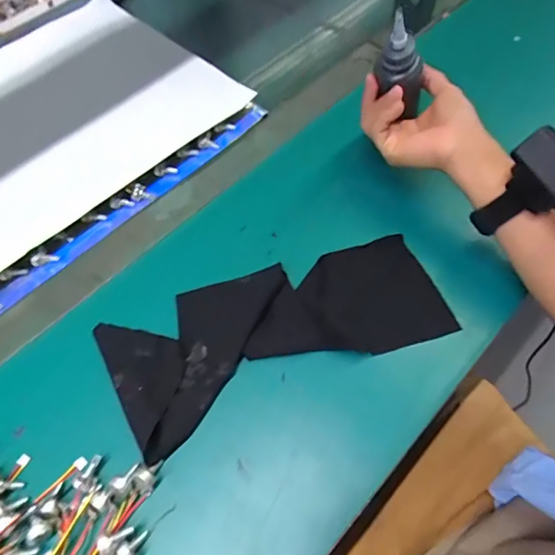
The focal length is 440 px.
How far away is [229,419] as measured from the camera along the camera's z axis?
371mm

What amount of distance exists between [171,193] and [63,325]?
178mm

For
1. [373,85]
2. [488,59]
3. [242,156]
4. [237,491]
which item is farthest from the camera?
[488,59]

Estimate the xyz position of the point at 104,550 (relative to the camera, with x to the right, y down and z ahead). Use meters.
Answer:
(-0.118, 0.186, 0.302)

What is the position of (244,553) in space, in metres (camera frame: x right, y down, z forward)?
(-0.024, 0.199, 0.321)

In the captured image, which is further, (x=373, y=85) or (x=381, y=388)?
(x=373, y=85)

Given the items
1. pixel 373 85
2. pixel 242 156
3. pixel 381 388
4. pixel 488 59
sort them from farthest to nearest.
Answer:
1. pixel 488 59
2. pixel 242 156
3. pixel 373 85
4. pixel 381 388

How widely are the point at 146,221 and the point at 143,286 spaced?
7.4cm

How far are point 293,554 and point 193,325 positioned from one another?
0.655 feet

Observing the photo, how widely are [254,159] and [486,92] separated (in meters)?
0.50

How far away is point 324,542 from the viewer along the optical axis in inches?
12.88

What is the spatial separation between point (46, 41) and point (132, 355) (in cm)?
52.3

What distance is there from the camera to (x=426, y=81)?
1.460 ft

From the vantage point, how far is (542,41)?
602mm

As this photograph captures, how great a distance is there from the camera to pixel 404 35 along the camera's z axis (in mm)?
385

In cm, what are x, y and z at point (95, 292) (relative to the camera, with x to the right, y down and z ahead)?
(-18.0, 1.5, 44.1)

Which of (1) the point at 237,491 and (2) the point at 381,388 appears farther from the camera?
(2) the point at 381,388

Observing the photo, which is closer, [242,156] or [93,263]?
[93,263]

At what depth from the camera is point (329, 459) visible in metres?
0.35

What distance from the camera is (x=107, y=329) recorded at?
412 mm

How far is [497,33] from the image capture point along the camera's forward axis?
60.4 cm

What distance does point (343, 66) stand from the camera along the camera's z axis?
56.7 centimetres

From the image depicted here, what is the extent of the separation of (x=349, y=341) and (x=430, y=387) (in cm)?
7.8
